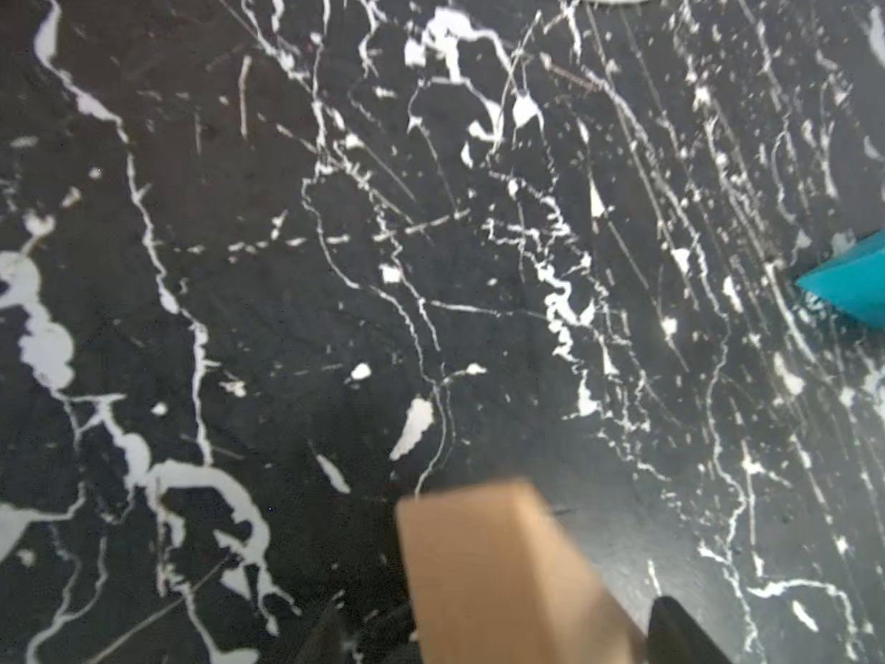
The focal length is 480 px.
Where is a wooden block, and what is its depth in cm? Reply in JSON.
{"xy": [532, 644], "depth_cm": 8.1}
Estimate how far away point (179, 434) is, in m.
0.10
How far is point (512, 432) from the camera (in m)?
0.12
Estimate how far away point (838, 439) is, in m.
0.16
